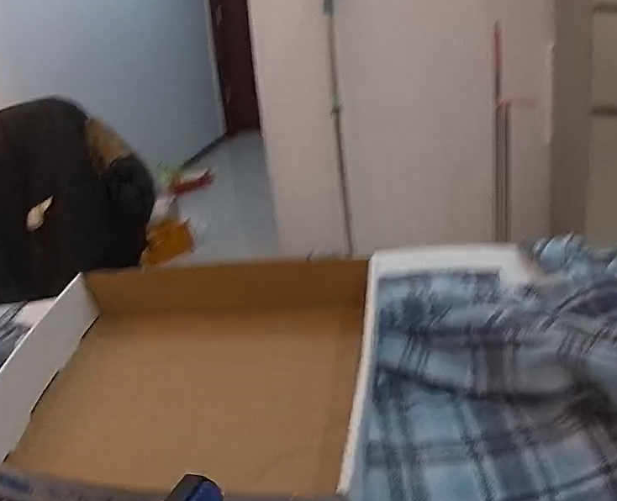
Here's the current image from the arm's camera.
I'd like the distance from the camera to the surface at x=151, y=17.
about 3.24 m
Verify: the surface at x=75, y=143 has smaller depth from the camera than the surface at x=357, y=424. (yes/no)
no
Find the depth of the surface at x=292, y=187.
about 1.77 m
Say the depth of the surface at x=243, y=379.
about 0.31 m
What's the depth to the surface at x=378, y=480?
about 0.23 m
